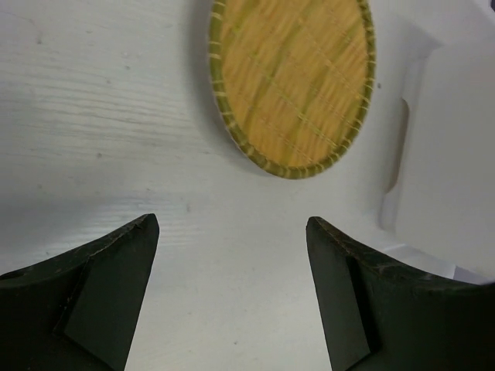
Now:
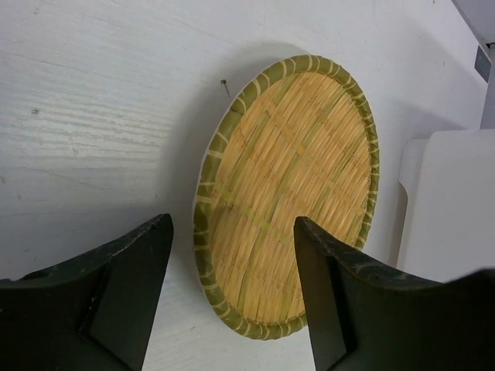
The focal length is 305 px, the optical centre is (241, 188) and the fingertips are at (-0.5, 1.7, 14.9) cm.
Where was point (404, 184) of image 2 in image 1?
[406, 100]
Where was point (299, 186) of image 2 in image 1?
[300, 56]
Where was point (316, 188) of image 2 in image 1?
[316, 64]
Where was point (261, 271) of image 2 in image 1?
[265, 116]
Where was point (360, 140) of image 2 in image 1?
[356, 26]
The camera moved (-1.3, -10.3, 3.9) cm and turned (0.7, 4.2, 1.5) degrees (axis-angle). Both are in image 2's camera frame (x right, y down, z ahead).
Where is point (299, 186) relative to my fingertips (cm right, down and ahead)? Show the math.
In image 1: (300, 56)
Lens distortion: small
With the camera's turn undone = (300, 56) rotated by (-0.7, -4.2, -1.5) degrees = (273, 61)
Parallax in y = 61 − 186 = -125 px
Pixels from centre = 61 − 188 = -127 px
Depth = (focal length × move down − pixels from centre × move ahead) ÷ parallax = (305 × (-10.3) − (-127) × 3.9) ÷ (-125) = (-3141.5 − (-495.3)) ÷ (-125) = -2646.2 ÷ (-125) = 21.2 cm
Right of the camera = (x − centre x) × depth ÷ focal length = (299 − 241) × 21.2 ÷ 305 = 4.0 cm
Down from the camera = (y − centre y) × depth ÷ focal length = (186 − 188) × 21.2 ÷ 305 = -0.1 cm
From the fingertips = (right, down, depth) − fingertips = (4.0, -0.1, 21.2) − (-0.5, 1.7, 14.9) = (4.5, -1.8, 6.3) cm
If I closed now, would that point be between the fingertips? no
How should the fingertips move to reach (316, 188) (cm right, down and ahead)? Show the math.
In image 1: (316, 64)
Lens distortion: small
With the camera's turn undone = (316, 64) rotated by (-0.7, -4.2, -1.5) degrees = (289, 69)
Parallax in y = 69 − 188 = -119 px
Pixels from centre = 69 − 188 = -119 px
Depth = (focal length × move down − pixels from centre × move ahead) ÷ parallax = (305 × (-10.3) − (-119) × 3.9) ÷ (-119) = (-3141.5 − (-464.1)) ÷ (-119) = -2677.4 ÷ (-119) = 22.5 cm
Right of the camera = (x − centre x) × depth ÷ focal length = (316 − 241) × 22.5 ÷ 305 = 5.5 cm
Down from the camera = (y − centre y) × depth ÷ focal length = (188 − 188) × 22.5 ÷ 305 = 0.0 cm
From the fingertips = (right, down, depth) − fingertips = (5.5, 0.0, 22.5) − (-0.5, 1.7, 14.9) = (6.0, -1.7, 7.6) cm
If I closed now, would that point be between the fingertips? no
